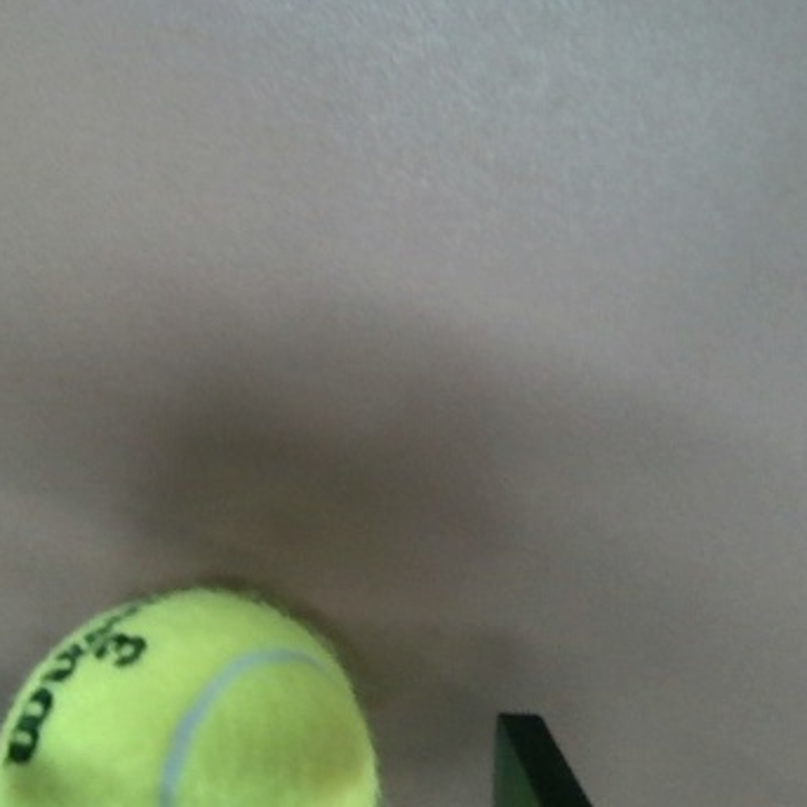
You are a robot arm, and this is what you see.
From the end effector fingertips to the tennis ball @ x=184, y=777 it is 0.033 metres.
